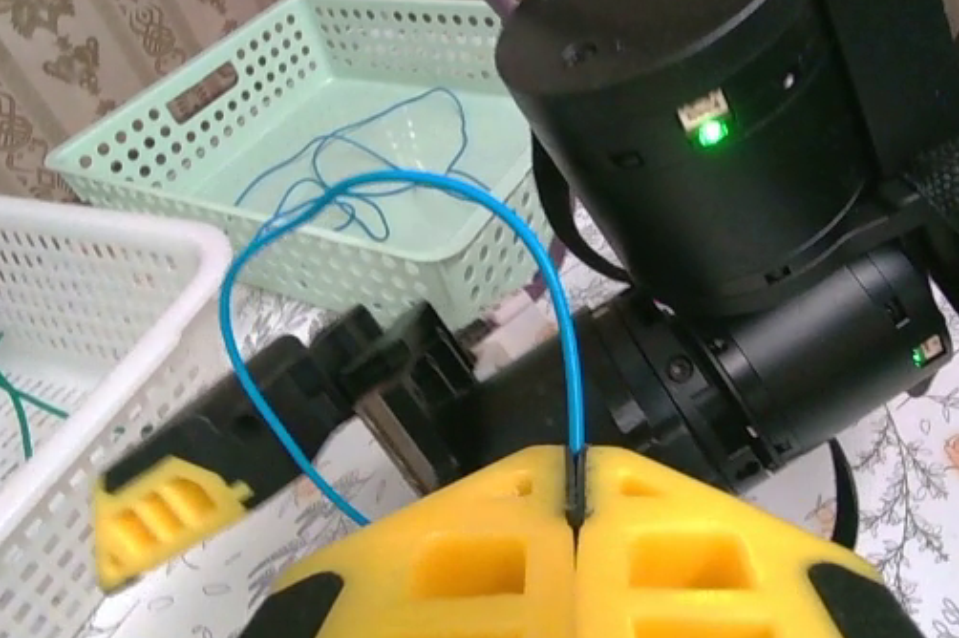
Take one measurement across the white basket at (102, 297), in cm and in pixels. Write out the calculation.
Actual span: about 18.9 cm
Edges: (86, 209), (86, 617)
Apparent span = 617 - 209 = 408 px
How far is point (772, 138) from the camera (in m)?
0.11
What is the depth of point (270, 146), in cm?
60.5
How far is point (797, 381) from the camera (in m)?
0.15
